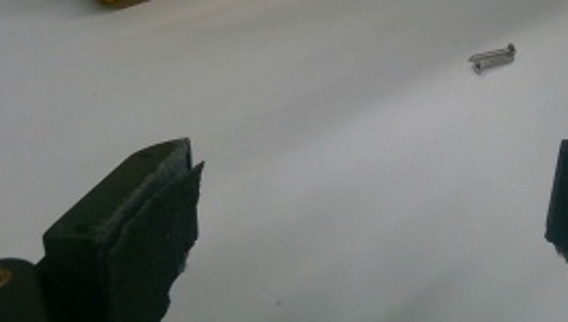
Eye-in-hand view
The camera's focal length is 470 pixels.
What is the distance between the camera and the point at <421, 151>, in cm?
20.3

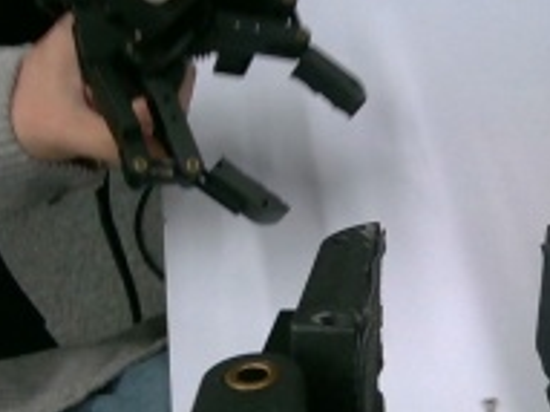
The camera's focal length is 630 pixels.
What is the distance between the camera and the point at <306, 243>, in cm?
38.9

